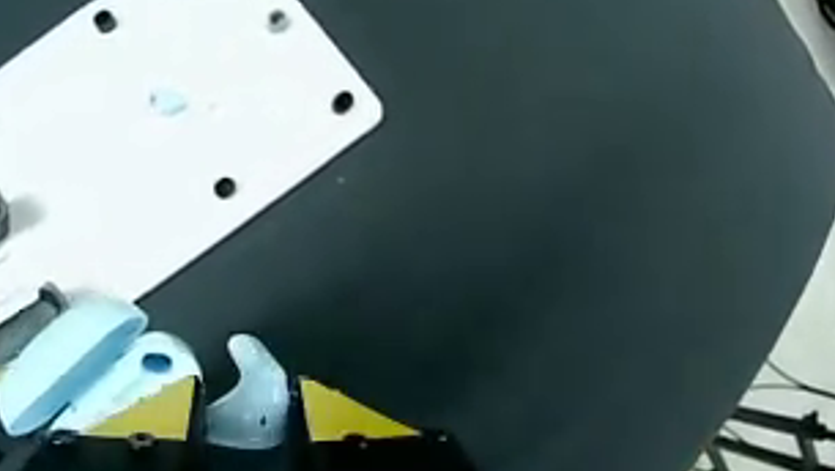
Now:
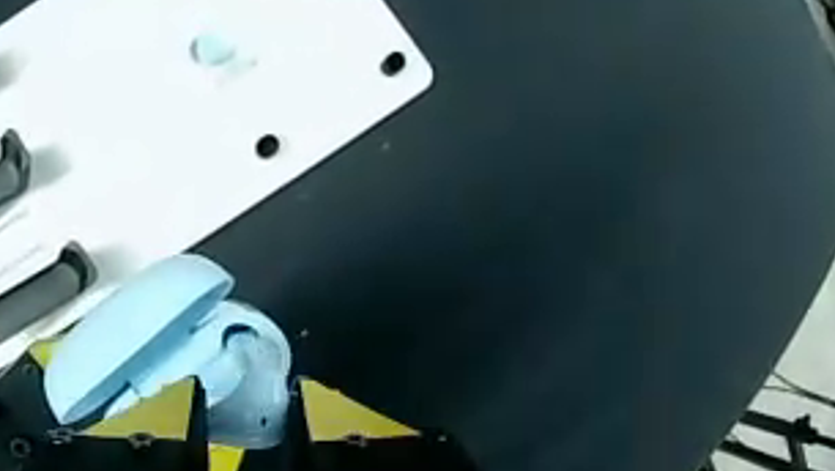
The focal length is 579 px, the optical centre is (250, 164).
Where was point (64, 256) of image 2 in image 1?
[42, 295]
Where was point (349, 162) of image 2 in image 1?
[305, 198]
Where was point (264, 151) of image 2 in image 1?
[222, 193]
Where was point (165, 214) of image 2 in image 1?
[131, 256]
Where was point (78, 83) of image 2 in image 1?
[50, 136]
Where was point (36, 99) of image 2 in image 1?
[13, 152]
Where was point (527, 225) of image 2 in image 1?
[484, 249]
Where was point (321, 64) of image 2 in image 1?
[272, 106]
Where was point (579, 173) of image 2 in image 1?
[536, 195]
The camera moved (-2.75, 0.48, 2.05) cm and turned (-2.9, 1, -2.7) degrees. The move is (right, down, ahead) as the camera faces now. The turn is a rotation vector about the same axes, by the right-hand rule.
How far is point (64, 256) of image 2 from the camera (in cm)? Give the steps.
Same point in image 1: (42, 295)
Lens distortion: too large to triangulate
Estimated depth ≈ 25.8 cm
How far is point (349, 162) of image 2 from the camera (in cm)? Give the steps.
Same point in image 1: (305, 198)
Lens distortion: small
Without the rotation = (305, 198) rotated by (2.9, -1, 2.7) degrees = (294, 171)
Disparity in x = 294 - 349 = -55 px
Pixels from centre = 294 - 250 = 44 px
Depth = (focal length * move right - pixels from centre * move ahead) / disparity = (579 * (-2.75) - 44 * 2.05) / (-55) = (-1592.25 - 90.2) / (-55) = -1682.45 / (-55) = 30.6 cm
